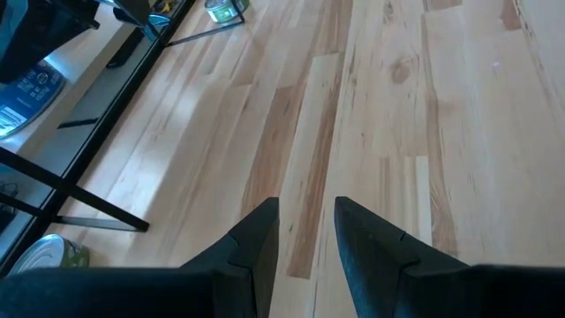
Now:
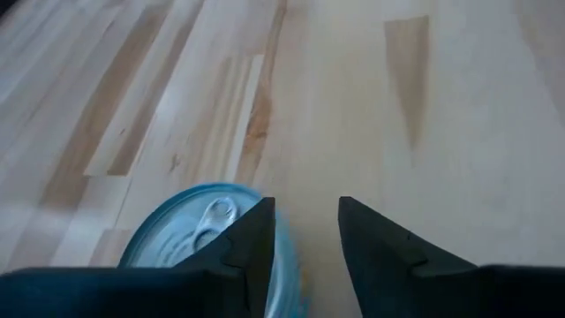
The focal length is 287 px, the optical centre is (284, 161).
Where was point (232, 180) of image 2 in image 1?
hidden
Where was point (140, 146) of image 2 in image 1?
[315, 246]
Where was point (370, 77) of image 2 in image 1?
out of view
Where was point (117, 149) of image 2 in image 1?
[291, 246]
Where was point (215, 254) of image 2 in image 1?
on the gripper
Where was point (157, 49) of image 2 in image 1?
[303, 138]
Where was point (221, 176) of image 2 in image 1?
hidden
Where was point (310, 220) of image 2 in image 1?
out of view
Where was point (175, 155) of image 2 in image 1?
hidden
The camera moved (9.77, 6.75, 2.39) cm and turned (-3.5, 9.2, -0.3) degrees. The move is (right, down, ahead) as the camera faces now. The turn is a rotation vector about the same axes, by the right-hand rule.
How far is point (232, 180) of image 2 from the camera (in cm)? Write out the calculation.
Match in image 1: hidden, so can't triangulate
Depth by eye ≈ 18.2 cm
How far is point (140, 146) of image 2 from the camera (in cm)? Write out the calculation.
Match in image 1: (315, 246)
Lens distortion: small
Corrected for the turn = (315, 246) rotated by (3.5, -9.2, 0.3) degrees = (268, 227)
Parallax in x = 268 − 140 = 128 px
Pixels from centre = 268 − 284 = -16 px
Depth = (focal length × move right − pixels from centre × move ahead) / parallax = (287 × 9.77 − (-16) × 2.39) / 128 = (2803.99 − (-38.24)) / 128 = 2842.23 / 128 = 22.2 cm
